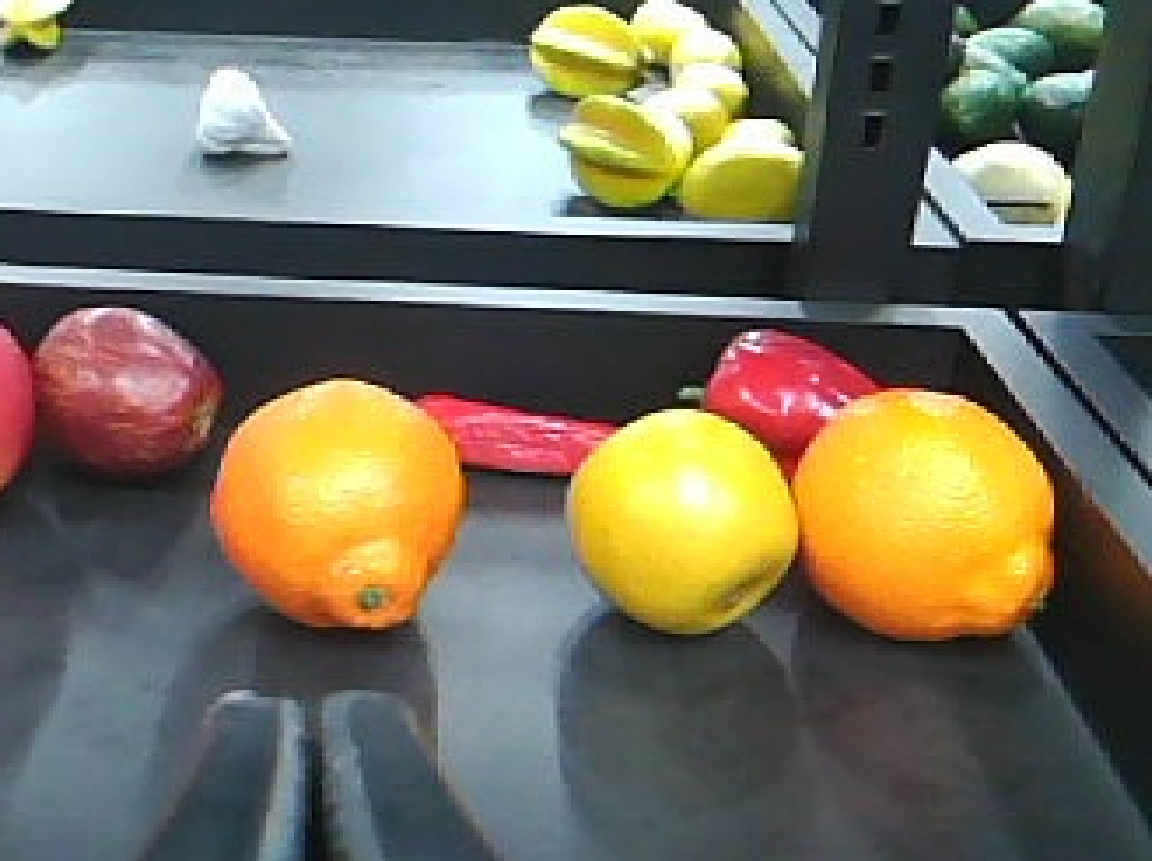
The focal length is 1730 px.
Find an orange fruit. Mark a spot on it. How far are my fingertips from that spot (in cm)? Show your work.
Where the fingertips would meet: pixel (324, 824), depth ≈ 12.0 cm
Orange fruit: pixel (341, 491), depth ≈ 60.7 cm
Ahead = object depth − fingertip depth = 60.7 − 12.0 = 48.7 cm
Right of the fingertips ≈ 0.6 cm
Down from the fingertips ≈ 0.5 cm
Distance = √(ahead² + right² + down²) = √(48.7² + 0.6² + 0.5²) = 48.7 cm
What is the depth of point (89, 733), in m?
0.586
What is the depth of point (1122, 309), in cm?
78.2
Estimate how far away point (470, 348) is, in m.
0.785
